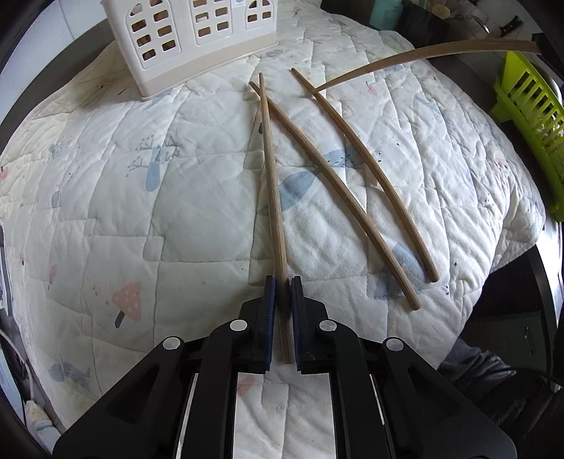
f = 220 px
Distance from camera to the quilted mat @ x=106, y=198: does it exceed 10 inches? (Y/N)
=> N
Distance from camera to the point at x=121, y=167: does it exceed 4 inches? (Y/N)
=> Y
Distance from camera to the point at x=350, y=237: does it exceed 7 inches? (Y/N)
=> N
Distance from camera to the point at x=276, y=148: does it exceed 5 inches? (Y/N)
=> Y
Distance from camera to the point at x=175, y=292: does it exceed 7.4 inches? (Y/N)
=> N
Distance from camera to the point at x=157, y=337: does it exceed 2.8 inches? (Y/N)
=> Y
